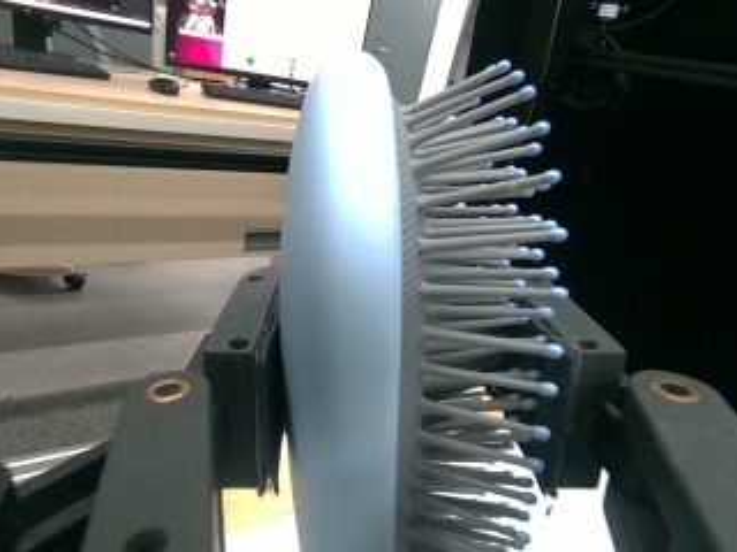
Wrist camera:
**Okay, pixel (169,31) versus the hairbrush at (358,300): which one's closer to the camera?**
hairbrush at (358,300)

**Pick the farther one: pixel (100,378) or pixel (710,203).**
pixel (100,378)

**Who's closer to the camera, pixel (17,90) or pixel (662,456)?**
pixel (662,456)

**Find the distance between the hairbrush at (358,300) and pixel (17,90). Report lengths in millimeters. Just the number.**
1210

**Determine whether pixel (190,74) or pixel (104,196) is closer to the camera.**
pixel (104,196)

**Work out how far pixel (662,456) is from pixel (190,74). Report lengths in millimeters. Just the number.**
1626

